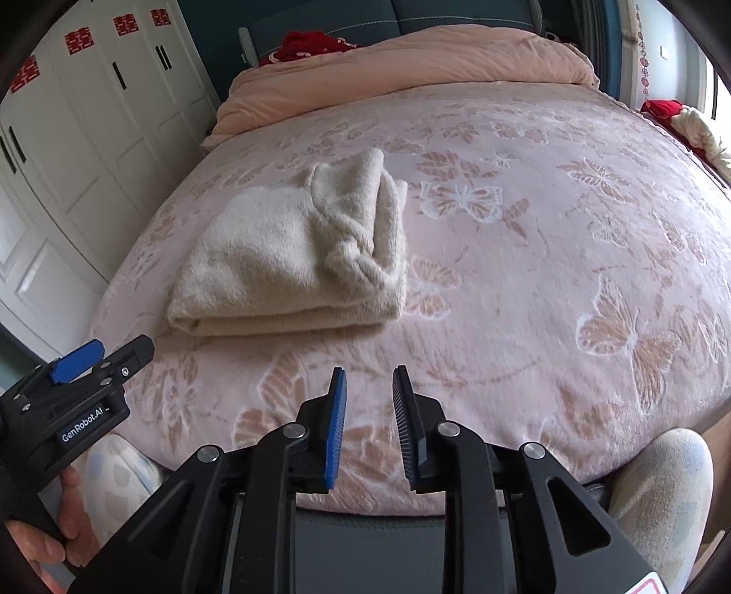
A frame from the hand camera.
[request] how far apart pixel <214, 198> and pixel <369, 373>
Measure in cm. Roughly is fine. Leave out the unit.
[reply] 52
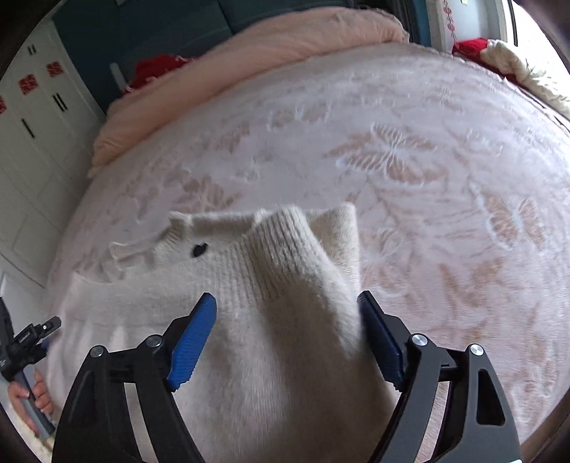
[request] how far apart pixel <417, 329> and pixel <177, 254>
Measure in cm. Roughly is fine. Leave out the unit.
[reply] 21
